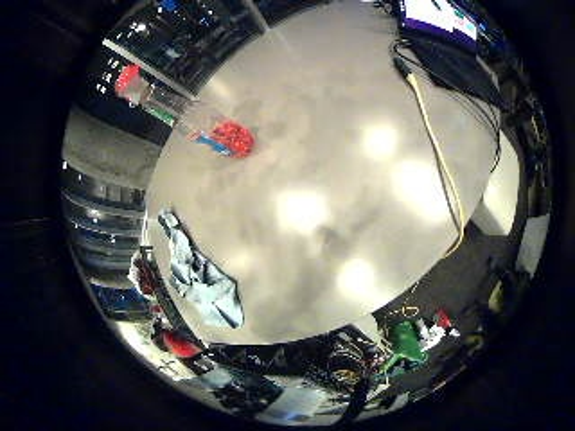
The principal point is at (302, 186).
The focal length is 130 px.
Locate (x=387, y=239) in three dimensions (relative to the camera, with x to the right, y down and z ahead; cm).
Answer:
(11.3, 8.4, 16.1)

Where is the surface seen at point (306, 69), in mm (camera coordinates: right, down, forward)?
(0, -274, 276)

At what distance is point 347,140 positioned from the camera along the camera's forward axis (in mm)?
208

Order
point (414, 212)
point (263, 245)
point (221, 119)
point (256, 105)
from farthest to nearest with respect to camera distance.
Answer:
point (256, 105) → point (263, 245) → point (221, 119) → point (414, 212)

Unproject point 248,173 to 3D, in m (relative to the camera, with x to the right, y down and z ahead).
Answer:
(-0.114, -0.013, 0.257)

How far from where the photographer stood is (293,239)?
203 mm

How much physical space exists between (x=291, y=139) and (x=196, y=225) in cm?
33.3

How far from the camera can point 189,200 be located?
31.5cm

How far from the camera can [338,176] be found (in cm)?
20.1

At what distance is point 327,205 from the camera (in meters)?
0.198

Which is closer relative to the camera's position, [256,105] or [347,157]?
[347,157]

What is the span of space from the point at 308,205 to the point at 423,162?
0.192m

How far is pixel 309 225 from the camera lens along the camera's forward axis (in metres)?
0.200

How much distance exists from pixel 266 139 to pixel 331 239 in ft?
0.715

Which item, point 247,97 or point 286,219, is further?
point 247,97

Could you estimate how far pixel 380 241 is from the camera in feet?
0.538

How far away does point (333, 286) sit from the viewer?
0.168 metres

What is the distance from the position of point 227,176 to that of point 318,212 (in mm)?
217

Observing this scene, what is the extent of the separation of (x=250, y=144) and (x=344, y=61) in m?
0.289

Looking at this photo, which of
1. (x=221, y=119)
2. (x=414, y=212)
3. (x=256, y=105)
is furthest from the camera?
(x=256, y=105)

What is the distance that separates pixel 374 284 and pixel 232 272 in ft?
0.880

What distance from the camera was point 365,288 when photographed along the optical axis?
15.3 centimetres

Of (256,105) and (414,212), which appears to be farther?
(256,105)
